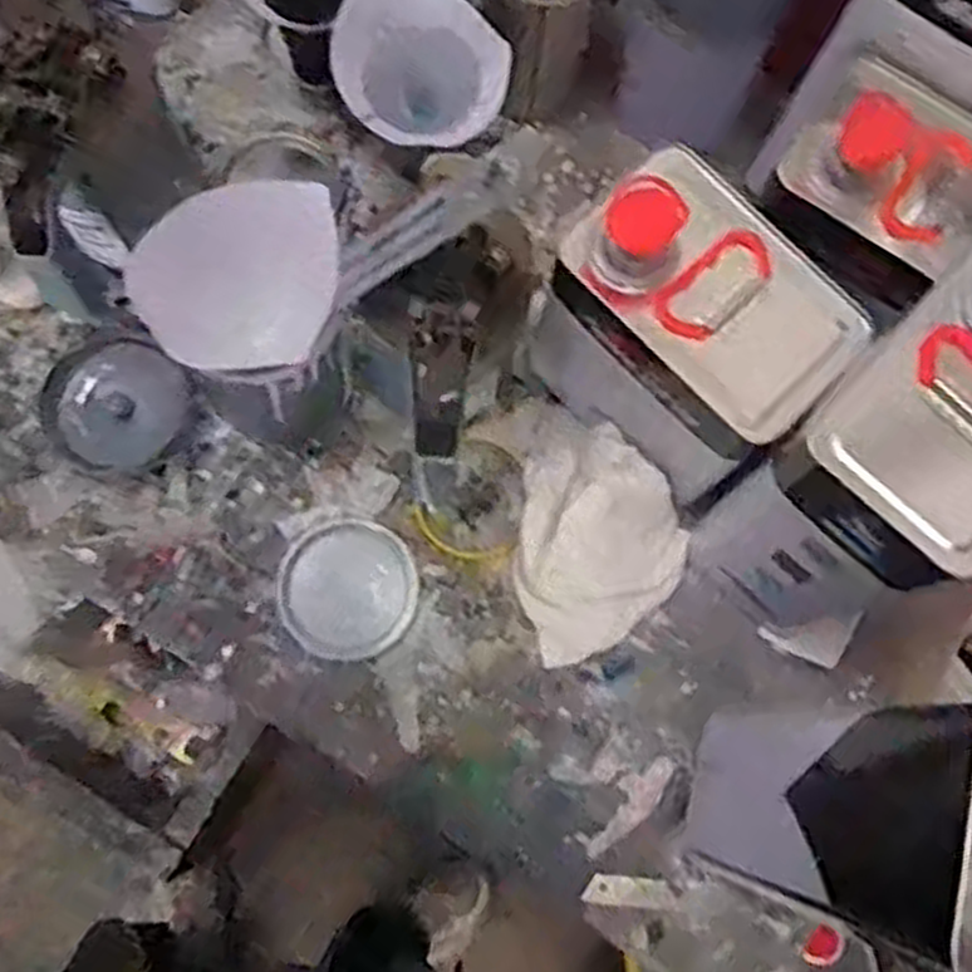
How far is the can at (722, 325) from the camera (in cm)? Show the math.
Edge pixels: (575, 222), (791, 427)
Real span ≈ 18.7 cm
Span in pixels = √((791 - 575)² + (427 - 222)²) = 298 px
Focal length ≈ 1000 px
Distance = focal length · real span / span in pixels = 1000 · 18.7 / 298 = 62.8 cm
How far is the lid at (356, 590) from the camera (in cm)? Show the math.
Edge pixels: (276, 590), (420, 590)
Real span ≈ 10.0 cm
Span in pixels = 420 - 276 = 144 px
Distance = focal length · real span / span in pixels = 1000 · 10.0 / 144 = 69.4 cm
